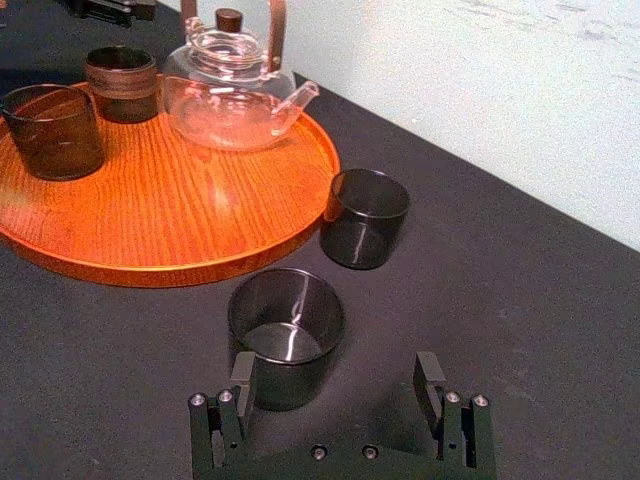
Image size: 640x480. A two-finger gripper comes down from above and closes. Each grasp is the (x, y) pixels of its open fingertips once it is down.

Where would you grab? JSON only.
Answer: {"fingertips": [[313, 203], [413, 233]]}

